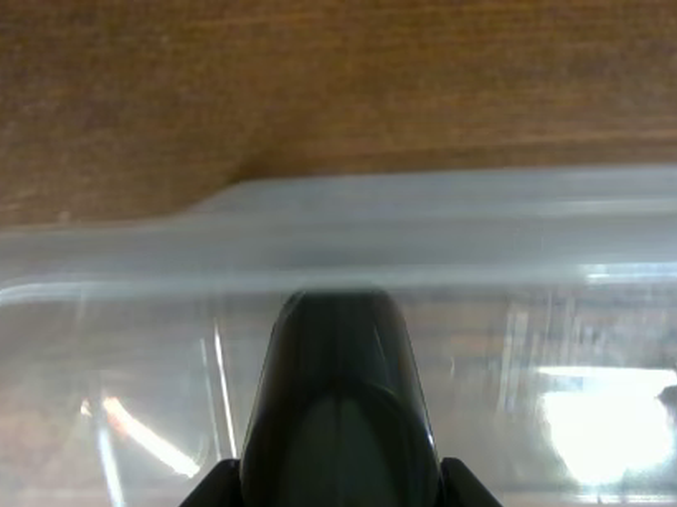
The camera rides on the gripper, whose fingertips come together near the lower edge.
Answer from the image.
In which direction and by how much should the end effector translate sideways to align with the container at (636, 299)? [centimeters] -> right: 8.7
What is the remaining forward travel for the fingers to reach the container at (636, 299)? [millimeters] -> 72
